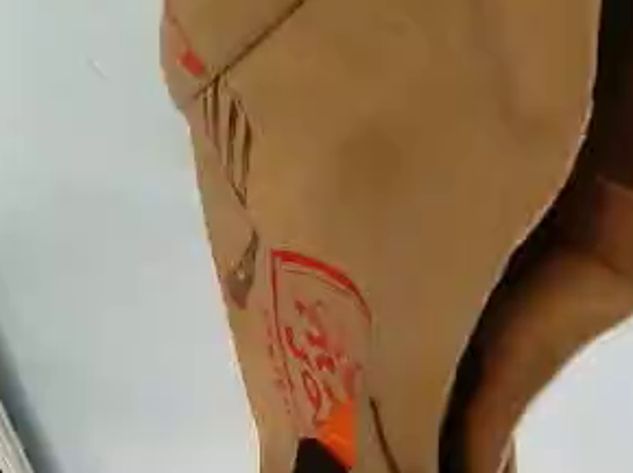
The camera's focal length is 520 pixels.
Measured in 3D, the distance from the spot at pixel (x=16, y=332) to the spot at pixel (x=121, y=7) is 370mm.
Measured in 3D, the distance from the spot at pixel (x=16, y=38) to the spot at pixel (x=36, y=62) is 26mm.
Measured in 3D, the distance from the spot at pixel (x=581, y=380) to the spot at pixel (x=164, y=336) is 527mm.
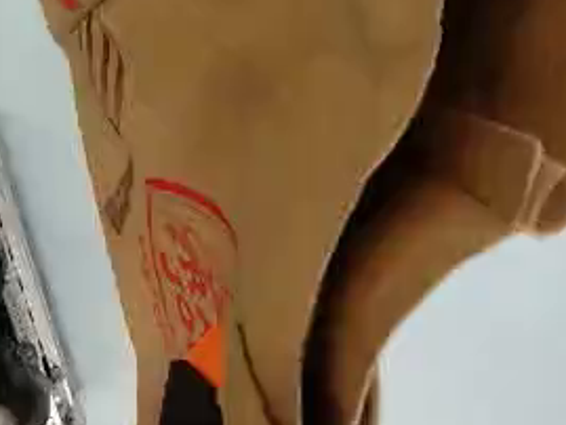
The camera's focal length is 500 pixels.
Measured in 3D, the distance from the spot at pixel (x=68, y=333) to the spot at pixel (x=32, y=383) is 112mm.
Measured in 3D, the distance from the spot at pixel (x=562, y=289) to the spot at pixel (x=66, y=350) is 849mm.
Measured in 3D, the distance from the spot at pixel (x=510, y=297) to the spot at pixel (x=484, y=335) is 78mm.
